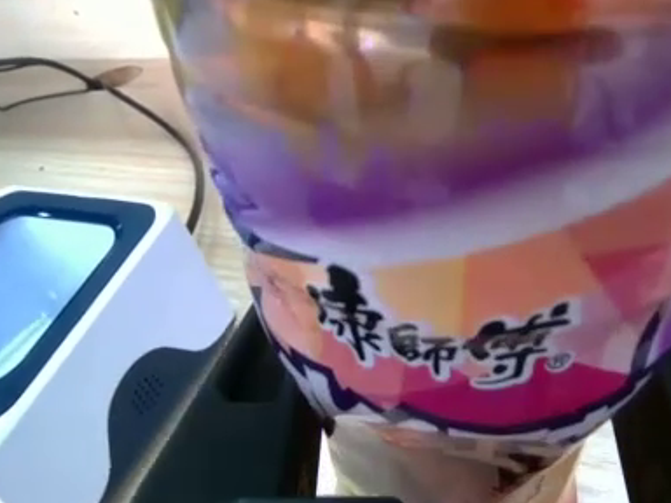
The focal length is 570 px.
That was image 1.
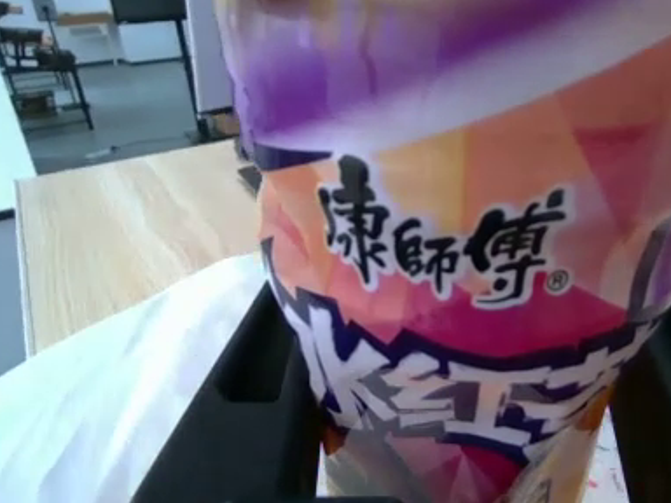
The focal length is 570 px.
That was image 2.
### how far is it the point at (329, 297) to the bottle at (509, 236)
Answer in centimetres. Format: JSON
{"value_cm": 2.3}

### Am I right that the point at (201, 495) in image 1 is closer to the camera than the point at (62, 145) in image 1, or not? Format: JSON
{"value": true}

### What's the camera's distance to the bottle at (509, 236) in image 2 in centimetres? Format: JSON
{"value_cm": 5.7}

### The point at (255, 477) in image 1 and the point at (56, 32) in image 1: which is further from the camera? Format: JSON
{"value": "point at (56, 32) in image 1"}

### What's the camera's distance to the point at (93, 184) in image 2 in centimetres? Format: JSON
{"value_cm": 62.9}

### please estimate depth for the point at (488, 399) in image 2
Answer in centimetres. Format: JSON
{"value_cm": 7.1}

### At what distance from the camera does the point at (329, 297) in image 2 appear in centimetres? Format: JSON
{"value_cm": 6.9}

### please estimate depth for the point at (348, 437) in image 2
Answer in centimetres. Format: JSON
{"value_cm": 8.6}

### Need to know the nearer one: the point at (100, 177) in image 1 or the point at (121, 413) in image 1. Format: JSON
{"value": "point at (121, 413) in image 1"}

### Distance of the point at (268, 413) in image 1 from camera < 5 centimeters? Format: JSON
{"value": false}

